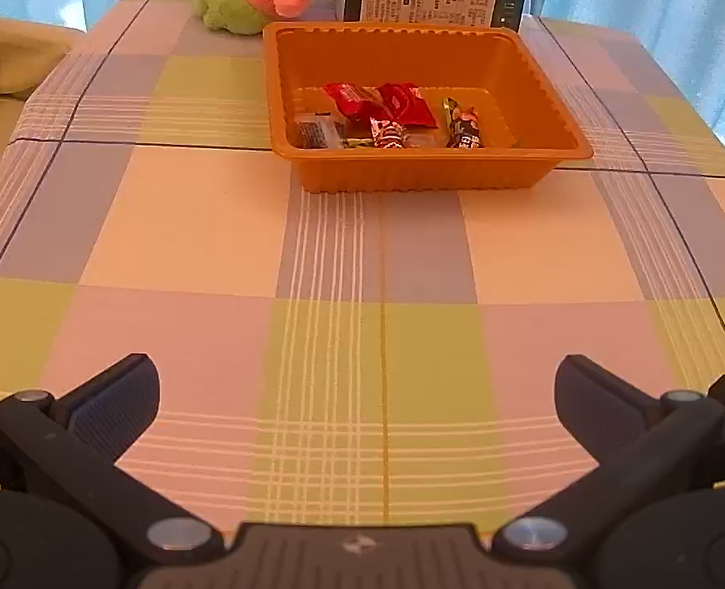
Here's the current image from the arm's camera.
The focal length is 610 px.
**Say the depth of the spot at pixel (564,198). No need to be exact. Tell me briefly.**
The spot at pixel (564,198) sits about 53 cm away.

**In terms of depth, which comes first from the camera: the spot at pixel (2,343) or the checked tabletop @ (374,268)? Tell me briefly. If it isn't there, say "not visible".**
The spot at pixel (2,343) is closer to the camera.

